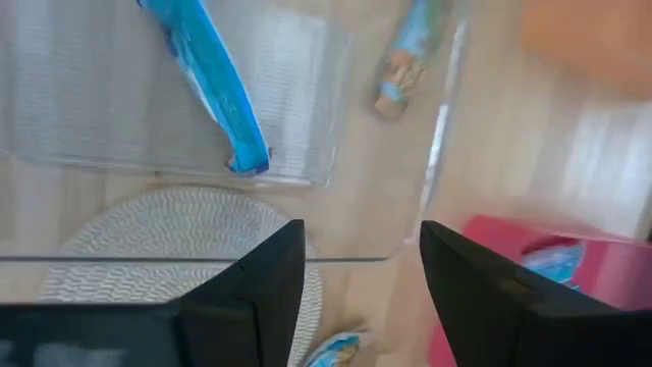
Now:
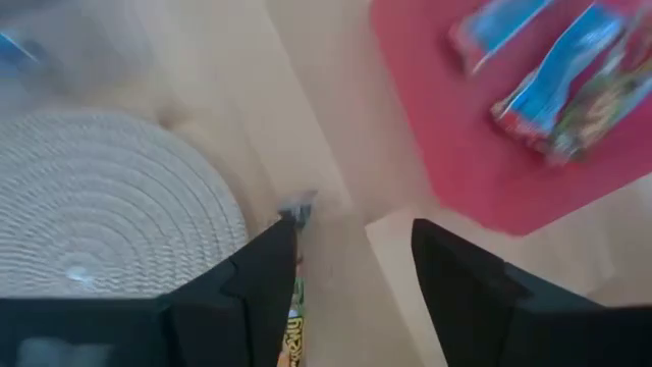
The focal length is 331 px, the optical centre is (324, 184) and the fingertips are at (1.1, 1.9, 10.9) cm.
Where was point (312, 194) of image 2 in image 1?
[364, 323]
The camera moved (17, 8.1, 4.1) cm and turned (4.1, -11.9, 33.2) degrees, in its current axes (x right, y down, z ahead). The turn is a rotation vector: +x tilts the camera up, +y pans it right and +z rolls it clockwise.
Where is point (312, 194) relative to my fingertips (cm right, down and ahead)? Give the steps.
In image 1: (364, 323)
Lens distortion: small
Corrected for the turn = (364, 323) rotated by (-4.1, 11.9, -33.2) degrees = (521, 291)
Shift in x = 521 − 312 = 209 px
Pixels from centre = 521 − 324 = 197 px
Depth = (focal length × move right − pixels from centre × move ahead) ÷ shift = (331 × 17 − 197 × 4.1) ÷ 209 = (5627 − 807.7) ÷ 209 = 4819.3 ÷ 209 = 23.1 cm
Right of the camera = (x − centre x) × depth ÷ focal length = (312 − 324) × 23.1 ÷ 331 = -0.8 cm
Down from the camera = (y − centre y) × depth ÷ focal length = (194 − 184) × 23.1 ÷ 331 = 0.7 cm
Offset = (right, down, depth) − fingertips = (-0.8, 0.7, 23.1) − (1.1, 1.9, 10.9) = (-1.9, -1.2, 12.2) cm
Is that point where the fingertips would close? no
